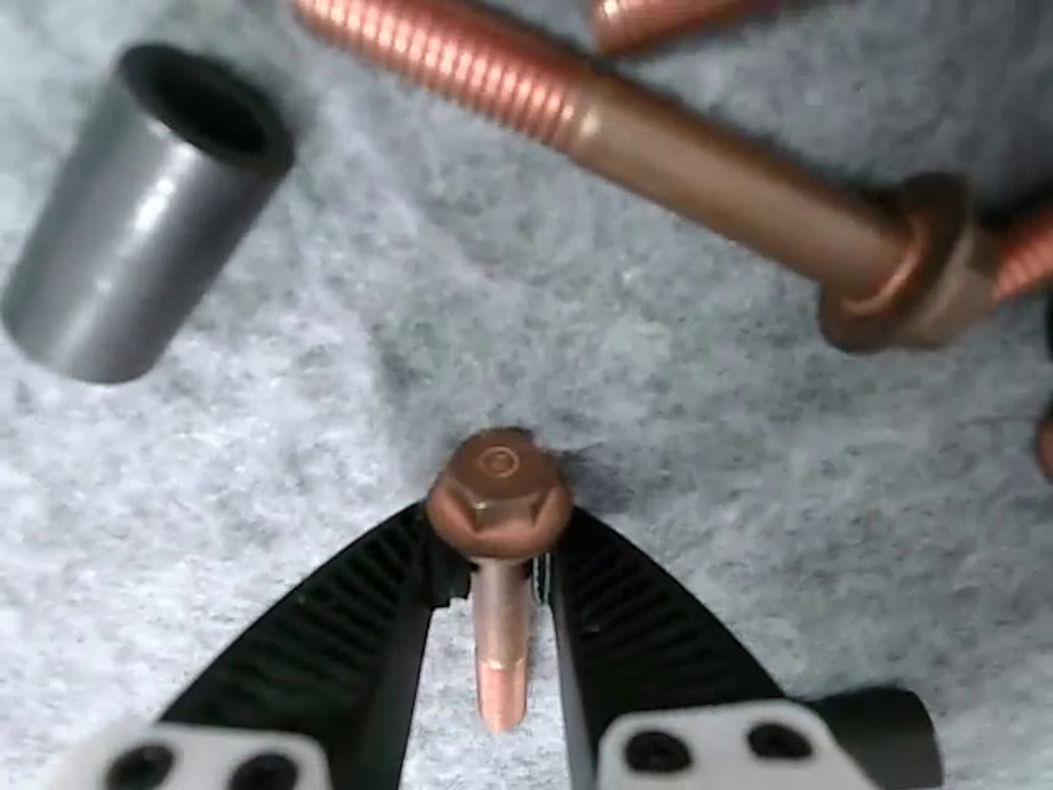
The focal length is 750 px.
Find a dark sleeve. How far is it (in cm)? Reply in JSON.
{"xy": [145, 213], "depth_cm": 8.9}
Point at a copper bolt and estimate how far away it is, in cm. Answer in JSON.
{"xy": [502, 496], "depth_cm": 11.1}
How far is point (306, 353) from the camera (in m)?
0.120
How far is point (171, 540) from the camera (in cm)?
14.5
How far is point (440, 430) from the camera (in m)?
0.129
